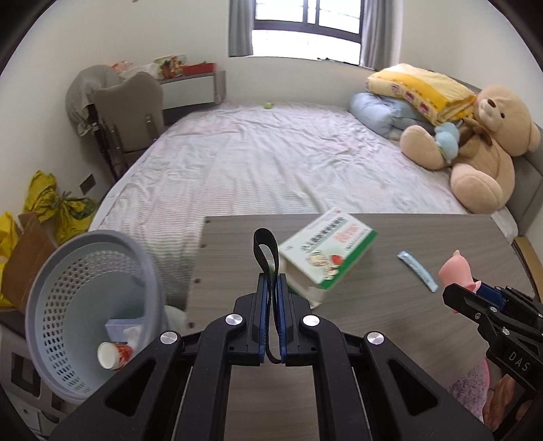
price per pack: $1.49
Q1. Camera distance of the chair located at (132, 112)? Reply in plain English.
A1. The chair located at (132, 112) sits about 83.2 centimetres away.

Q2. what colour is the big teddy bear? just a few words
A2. light brown

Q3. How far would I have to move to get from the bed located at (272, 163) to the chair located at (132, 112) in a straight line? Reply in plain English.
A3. approx 90.3 centimetres

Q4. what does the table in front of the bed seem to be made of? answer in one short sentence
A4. it seems to be made of wood.

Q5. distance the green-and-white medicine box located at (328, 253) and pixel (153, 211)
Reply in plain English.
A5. They're about 43.4 centimetres apart.

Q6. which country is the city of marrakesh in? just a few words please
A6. morocco

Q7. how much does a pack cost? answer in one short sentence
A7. a pack costs $1.49.

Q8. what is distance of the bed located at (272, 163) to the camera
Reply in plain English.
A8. Approximately 64.5 centimetres.

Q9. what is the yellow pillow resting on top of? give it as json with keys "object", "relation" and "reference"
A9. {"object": "yellow pillow", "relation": "on", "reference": "blue pillow"}

